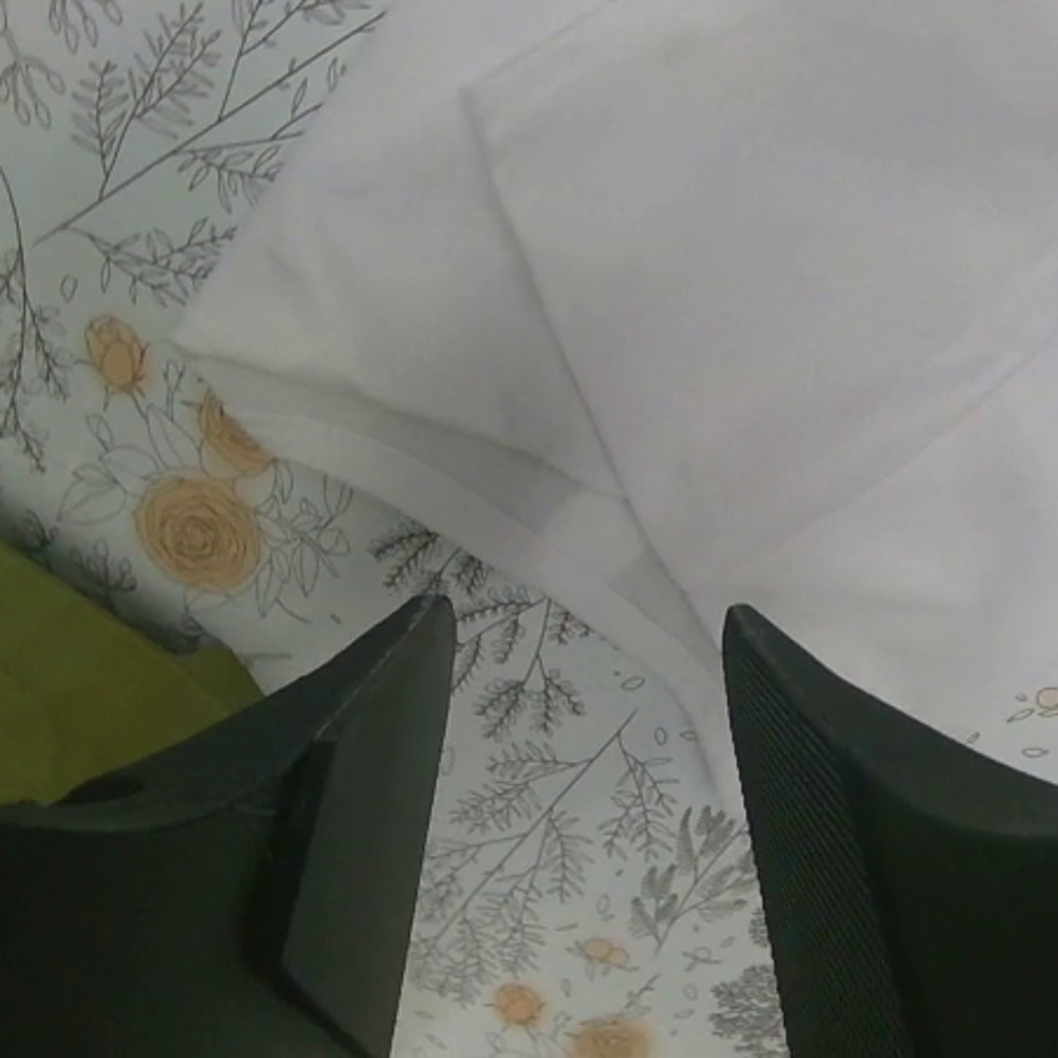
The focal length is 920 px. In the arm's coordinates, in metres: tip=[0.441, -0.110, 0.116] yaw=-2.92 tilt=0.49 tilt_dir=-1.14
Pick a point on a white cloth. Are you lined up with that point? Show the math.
White cloth: at (859, 287)
Where the gripper would land: (629, 428)
Error right in the picture ≈ 0.055 m
Error up in the picture ≈ 0.038 m
Picture right, in the arm's axes = (cos(yaw), sin(yaw)) = (cos(-2.92), sin(-2.92)) = (-0.976, -0.220)
Picture up, in the arm's axes = (-sin(yaw), cos(yaw)) = (0.220, -0.976)
Move = error right × picture right + error up × picture up = 0.055 × (-0.976, -0.220) + 0.038 × (0.220, -0.976) = (-0.045, -0.049) m
Goal = tip + move = (0.441, -0.110) + (-0.045, -0.049) = (0.396, -0.159) m
Distance to move = √((-0.045)² + (-0.049)²) = 0.067 m
Lined up (within 0.02 m)? 0.067 ≥ 0.02, so no
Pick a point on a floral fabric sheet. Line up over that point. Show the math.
Floral fabric sheet: at (83, 106)
Where the gripper would land: (629, 428)
Error right in the picture ≈ -0.136 m
Error up in the picture ≈ 0.079 m
Picture right, in the arm's axes = (cos(yaw), sin(yaw)) = (cos(-2.92), sin(-2.92)) = (-0.976, -0.220)
Picture up, in the arm's axes = (-sin(yaw), cos(yaw)) = (0.220, -0.976)
Move = error right × picture right + error up × picture up = -0.136 × (-0.976, -0.220) + 0.079 × (0.220, -0.976) = (0.150, -0.047) m
Goal = tip + move = (0.441, -0.110) + (0.150, -0.047) = (0.591, -0.157) m
Distance to move = √(0.150² + (-0.047)²) = 0.157 m
Lined up to begin with (within 0.02 m)? 0.157 ≥ 0.02, so no
